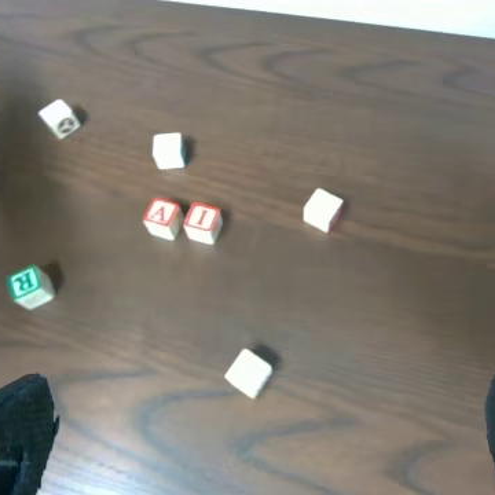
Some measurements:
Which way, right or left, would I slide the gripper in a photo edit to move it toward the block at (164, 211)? left
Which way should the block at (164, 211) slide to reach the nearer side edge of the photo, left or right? left
